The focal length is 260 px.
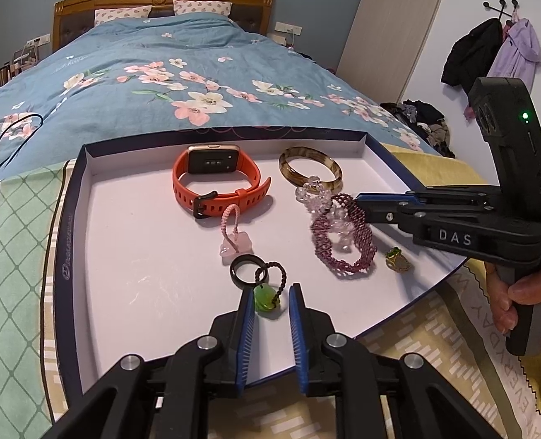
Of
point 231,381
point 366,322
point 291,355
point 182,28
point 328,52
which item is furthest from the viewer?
point 328,52

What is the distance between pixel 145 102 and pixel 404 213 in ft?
1.425

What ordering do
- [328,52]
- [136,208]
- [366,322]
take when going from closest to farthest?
1. [366,322]
2. [136,208]
3. [328,52]

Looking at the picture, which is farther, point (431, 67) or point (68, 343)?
point (431, 67)

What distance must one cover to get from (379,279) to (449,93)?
184.3 centimetres

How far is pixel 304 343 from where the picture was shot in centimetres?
7.5

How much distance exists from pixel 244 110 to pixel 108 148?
35.5 cm

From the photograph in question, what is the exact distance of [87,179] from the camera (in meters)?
0.162

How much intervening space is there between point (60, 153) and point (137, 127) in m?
0.132

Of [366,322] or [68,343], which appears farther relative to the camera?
[366,322]

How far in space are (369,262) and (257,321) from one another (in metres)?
0.091

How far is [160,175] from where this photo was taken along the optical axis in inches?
7.57

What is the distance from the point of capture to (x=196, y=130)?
19.8 cm

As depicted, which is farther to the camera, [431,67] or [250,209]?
[431,67]

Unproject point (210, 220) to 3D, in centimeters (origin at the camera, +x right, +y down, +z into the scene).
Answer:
(-4.1, 0.1, 17.2)

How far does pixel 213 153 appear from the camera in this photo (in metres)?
0.192

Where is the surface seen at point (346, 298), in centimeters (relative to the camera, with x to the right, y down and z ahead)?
(4.8, 5.0, 15.3)

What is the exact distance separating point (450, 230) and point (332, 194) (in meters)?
0.105

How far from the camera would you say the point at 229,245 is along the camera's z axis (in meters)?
0.151

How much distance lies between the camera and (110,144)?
0.168 m

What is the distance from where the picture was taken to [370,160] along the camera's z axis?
28.4cm

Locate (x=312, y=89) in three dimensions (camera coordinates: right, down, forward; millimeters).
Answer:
(147, -463, 814)

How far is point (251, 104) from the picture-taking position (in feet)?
1.700
